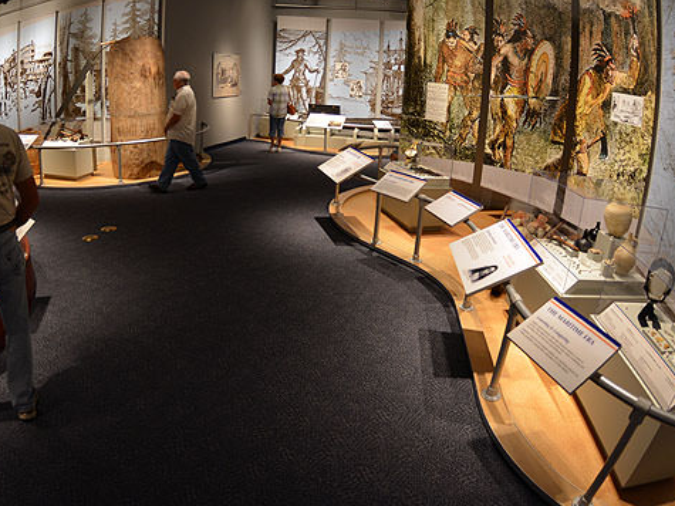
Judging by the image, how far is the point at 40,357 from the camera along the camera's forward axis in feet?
12.0

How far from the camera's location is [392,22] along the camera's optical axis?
1421cm

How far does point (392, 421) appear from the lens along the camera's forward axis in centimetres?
333

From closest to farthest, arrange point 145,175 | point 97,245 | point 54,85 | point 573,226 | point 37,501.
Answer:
point 37,501 < point 573,226 < point 97,245 < point 145,175 < point 54,85

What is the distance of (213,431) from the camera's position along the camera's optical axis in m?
3.08

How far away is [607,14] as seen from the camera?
18.0ft

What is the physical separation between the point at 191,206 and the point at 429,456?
5.59 metres

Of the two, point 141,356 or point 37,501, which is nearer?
point 37,501

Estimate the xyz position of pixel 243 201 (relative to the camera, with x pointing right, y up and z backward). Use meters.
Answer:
(-1.49, 0.82, -8.14)

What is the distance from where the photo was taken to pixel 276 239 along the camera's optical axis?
21.4 ft

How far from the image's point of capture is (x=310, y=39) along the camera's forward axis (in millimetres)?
14628

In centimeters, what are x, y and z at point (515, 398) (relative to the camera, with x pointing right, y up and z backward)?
(116, -96, -363)

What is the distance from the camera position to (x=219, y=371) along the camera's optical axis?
3.66 meters

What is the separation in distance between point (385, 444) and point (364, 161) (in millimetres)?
4321

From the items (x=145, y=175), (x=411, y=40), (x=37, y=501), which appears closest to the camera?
(x=37, y=501)

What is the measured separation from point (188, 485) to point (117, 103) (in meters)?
7.61

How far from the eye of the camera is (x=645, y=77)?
499cm

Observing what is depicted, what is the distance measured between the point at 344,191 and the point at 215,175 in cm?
249

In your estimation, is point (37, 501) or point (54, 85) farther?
point (54, 85)

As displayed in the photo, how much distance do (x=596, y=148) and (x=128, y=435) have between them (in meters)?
5.34

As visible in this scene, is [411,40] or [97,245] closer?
[97,245]

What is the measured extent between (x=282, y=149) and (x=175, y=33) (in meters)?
3.83

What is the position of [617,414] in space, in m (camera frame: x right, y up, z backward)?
(1.50, -0.87, -3.03)
